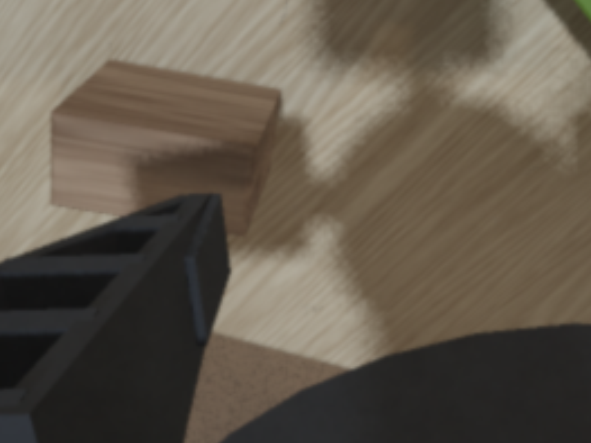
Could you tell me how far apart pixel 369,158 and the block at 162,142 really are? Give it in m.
0.067 m

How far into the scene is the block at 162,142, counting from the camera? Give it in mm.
188 mm

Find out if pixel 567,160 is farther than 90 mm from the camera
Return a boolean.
true

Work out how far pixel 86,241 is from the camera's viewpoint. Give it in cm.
10.2 cm

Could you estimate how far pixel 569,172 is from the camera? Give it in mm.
222 mm

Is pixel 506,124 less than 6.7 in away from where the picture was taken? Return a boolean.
false

